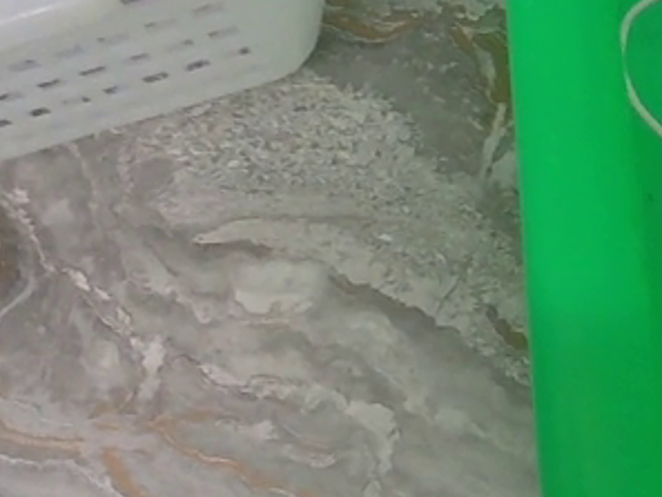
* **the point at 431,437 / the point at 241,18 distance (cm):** 10.6
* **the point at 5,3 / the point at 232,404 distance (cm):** 11.5
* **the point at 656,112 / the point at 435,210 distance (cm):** 6.0
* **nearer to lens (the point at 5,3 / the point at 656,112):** point at 5,3
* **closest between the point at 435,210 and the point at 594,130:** point at 594,130
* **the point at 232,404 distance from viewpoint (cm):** 22.0
